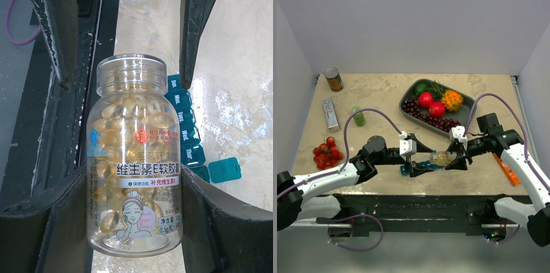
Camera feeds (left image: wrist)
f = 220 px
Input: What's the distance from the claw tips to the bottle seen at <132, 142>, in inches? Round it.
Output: about 2 in
